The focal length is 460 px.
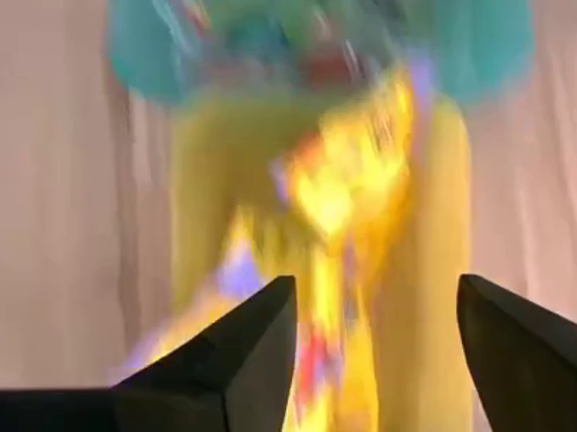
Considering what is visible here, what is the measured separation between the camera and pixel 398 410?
0.773 feet

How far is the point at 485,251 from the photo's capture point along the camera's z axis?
0.816 feet

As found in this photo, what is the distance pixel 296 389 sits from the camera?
204mm

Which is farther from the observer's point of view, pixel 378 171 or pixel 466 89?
pixel 466 89

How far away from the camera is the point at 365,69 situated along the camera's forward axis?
25.4cm

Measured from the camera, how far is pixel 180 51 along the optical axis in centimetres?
25.5

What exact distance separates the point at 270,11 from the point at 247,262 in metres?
0.149

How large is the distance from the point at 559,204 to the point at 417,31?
0.422ft

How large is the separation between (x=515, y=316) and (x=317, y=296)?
155 mm

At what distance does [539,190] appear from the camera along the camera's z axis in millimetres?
248

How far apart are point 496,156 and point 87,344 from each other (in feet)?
0.839

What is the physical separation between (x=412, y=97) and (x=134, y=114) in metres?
0.168

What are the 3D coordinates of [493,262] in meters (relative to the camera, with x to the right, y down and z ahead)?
(0.117, 0.027, 0.248)

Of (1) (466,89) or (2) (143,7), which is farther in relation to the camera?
(1) (466,89)

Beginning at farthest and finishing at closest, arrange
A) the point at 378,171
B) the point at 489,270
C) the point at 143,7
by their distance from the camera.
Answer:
1. the point at 489,270
2. the point at 143,7
3. the point at 378,171

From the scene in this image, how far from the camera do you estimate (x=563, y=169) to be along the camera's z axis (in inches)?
9.72

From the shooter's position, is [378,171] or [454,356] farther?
[454,356]

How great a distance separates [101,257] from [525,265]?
0.242m

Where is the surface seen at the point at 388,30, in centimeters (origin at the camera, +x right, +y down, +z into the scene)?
(5.7, -10.6, 25.3)

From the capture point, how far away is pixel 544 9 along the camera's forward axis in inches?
10.02

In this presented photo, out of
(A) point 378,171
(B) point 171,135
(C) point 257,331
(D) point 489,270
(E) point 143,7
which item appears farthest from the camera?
(B) point 171,135

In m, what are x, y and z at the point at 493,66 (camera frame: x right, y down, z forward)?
(0.119, -0.087, 0.250)

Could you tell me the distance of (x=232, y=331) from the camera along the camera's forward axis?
0.076 m
